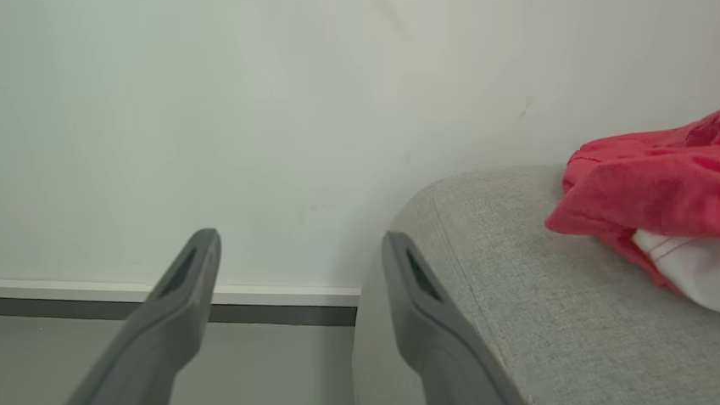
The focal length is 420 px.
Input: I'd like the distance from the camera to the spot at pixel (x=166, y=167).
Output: About 46.3 cm from the camera.
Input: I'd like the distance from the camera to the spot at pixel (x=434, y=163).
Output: About 50.1 cm from the camera.
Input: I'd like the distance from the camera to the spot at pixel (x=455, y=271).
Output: About 26.4 cm from the camera.
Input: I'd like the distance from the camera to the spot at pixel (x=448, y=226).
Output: About 29.8 cm from the camera.
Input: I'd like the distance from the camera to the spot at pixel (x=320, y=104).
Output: About 44.6 cm from the camera.
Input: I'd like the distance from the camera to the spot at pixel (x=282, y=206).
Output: About 50.9 cm from the camera.
